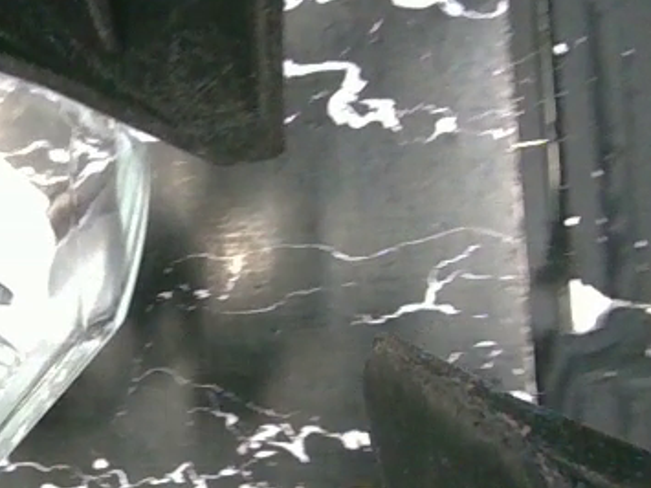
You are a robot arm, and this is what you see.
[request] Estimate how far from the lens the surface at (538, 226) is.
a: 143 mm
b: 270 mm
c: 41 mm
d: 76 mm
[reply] b: 270 mm
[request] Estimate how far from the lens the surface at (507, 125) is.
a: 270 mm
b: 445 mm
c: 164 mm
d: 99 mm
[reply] a: 270 mm
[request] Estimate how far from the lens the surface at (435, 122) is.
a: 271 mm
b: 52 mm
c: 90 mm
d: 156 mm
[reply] a: 271 mm
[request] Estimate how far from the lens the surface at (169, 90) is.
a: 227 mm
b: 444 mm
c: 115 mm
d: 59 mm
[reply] c: 115 mm
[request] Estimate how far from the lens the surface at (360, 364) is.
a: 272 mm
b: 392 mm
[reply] a: 272 mm
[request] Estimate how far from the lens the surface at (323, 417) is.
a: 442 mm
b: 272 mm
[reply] b: 272 mm
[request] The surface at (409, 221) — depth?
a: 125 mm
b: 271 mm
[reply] b: 271 mm
